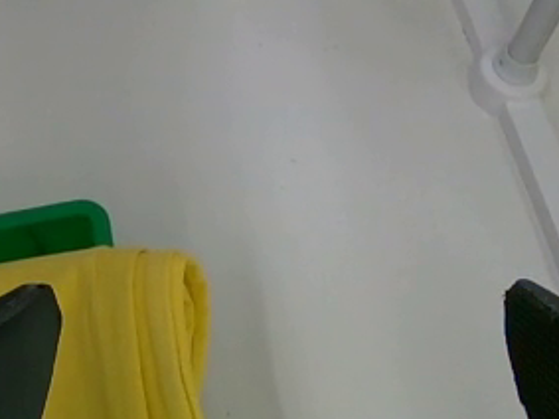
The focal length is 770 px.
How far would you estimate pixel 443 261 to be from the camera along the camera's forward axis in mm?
555

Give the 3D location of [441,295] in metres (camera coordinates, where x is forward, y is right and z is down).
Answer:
(0.542, 0.113, 0.060)

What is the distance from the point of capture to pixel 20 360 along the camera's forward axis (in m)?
0.130

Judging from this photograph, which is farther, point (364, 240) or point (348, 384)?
point (364, 240)

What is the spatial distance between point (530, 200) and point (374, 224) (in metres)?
0.121

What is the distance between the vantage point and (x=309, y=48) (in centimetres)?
64.3

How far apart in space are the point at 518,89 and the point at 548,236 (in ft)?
0.390

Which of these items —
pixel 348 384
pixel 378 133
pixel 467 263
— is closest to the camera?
pixel 348 384

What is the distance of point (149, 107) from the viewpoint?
0.607m

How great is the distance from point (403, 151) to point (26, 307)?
0.490 m

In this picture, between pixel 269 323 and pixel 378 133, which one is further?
pixel 378 133

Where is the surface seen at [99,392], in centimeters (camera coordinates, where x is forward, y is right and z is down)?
(39.4, -9.2, 9.3)

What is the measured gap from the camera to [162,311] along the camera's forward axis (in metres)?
0.389

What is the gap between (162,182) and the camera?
1.889 feet

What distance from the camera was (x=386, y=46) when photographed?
64.8 centimetres

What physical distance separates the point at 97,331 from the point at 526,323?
0.988 ft

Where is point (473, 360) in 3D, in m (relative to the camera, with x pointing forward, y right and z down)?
(0.520, 0.130, 0.101)

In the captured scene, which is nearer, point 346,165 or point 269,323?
point 269,323

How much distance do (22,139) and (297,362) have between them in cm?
27.1

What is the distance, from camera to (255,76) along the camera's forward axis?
627 millimetres

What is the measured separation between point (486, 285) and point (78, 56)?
0.369m

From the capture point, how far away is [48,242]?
0.503 metres

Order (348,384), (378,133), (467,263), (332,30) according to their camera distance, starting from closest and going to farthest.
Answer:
1. (348,384)
2. (467,263)
3. (378,133)
4. (332,30)
